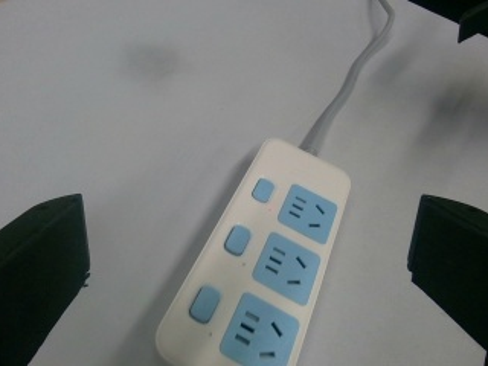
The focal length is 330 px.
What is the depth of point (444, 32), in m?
0.445
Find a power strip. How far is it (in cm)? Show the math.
Pixel: (261, 267)
Endpoints: (208, 242), (316, 296)
Apparent span = √((316 - 208)² + (296 - 242)²) = 121 px
Actual span ≈ 6.9 cm
Depth = focal length · actual span / apparent span = 330 · 6.9 / 121 = 18.8 cm
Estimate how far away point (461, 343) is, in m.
0.219
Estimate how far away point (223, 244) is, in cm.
19.6
